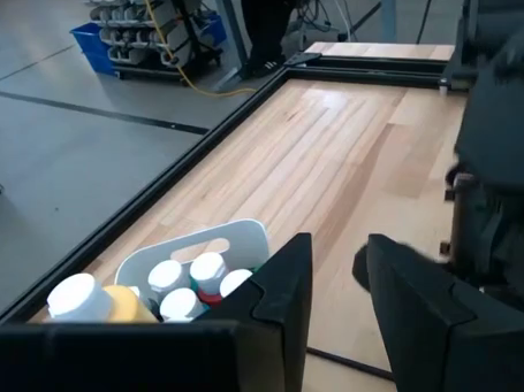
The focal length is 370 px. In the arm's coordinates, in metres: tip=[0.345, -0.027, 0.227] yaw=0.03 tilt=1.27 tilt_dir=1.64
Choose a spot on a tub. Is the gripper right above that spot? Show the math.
Tub: pixel (195, 241)
Spot straight below the gripper: below the image
Offset right in the image ≈ -0.138 m
Offset up in the image ≈ 0.174 m
Image right, in the arm's axes = (cos(yaw), sin(yaw)) = (cos(0.03), sin(0.03)) = (1.000, 0.030)
Image up, in the arm's axes = (-sin(yaw), cos(yaw)) = (-0.030, 1.000)
Move = offset right × image right + offset up × image up = -0.138 × (1.000, 0.030) + 0.174 × (-0.030, 1.000) = (-0.143, 0.170) m
New position = tip + move = (0.345, -0.027) + (-0.143, 0.170) = (0.202, 0.143) m
Distance to move = √((-0.143)² + 0.170²) = 0.222 m
Lined up (within 0.02 m)? 0.222 ≥ 0.02, so no
